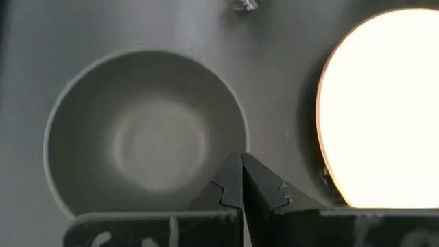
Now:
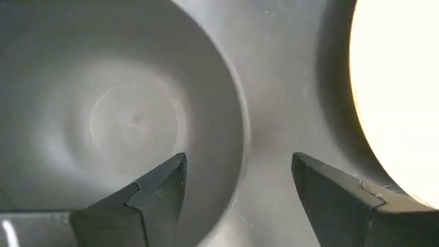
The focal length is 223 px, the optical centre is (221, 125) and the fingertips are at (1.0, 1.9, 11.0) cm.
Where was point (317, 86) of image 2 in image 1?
[297, 133]
